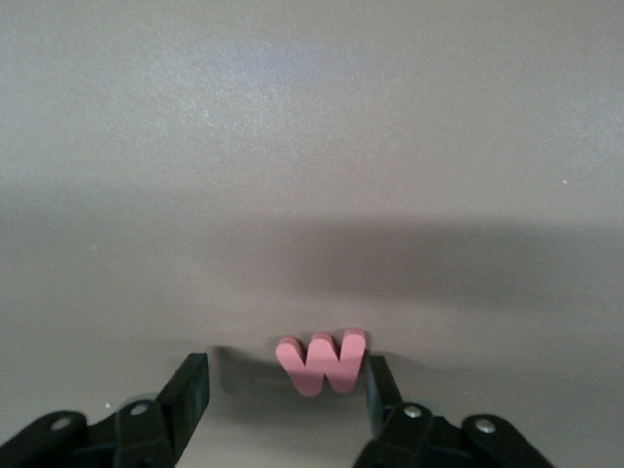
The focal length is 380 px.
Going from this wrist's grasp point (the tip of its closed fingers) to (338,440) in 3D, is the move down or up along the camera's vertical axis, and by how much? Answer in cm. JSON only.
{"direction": "down", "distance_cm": 3.0}

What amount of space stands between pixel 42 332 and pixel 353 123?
16.6 cm

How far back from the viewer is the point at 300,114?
147 mm

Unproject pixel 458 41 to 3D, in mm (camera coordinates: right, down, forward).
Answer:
(53, -71, 137)

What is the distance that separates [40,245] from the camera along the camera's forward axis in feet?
0.540

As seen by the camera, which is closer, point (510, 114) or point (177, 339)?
point (510, 114)

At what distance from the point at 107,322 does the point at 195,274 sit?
1.88 inches

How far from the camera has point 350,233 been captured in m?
0.151

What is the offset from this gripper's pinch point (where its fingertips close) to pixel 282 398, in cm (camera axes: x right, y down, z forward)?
(-0.3, 1.1, 0.0)

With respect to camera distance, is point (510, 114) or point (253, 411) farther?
point (253, 411)

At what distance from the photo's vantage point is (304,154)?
0.149 m

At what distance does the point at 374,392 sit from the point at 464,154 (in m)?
0.093

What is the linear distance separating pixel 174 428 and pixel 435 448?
80mm

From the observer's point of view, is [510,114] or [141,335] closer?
[510,114]

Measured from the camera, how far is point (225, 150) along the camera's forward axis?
15.1cm

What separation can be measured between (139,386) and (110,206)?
0.269 ft

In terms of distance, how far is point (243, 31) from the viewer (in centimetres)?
14.4

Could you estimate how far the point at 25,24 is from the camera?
15.2 cm

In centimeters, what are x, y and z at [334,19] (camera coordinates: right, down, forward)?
(0.8, -8.1, 14.0)

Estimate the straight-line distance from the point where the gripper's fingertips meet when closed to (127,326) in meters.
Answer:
0.075

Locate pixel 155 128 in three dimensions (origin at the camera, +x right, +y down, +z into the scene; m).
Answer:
(-0.065, -0.044, 0.153)

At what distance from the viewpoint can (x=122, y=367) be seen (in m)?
0.169

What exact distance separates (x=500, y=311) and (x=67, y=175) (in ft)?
0.617

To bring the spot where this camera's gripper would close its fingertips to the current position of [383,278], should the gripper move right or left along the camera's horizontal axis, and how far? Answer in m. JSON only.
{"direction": "right", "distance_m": 0.039}

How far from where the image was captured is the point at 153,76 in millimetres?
150
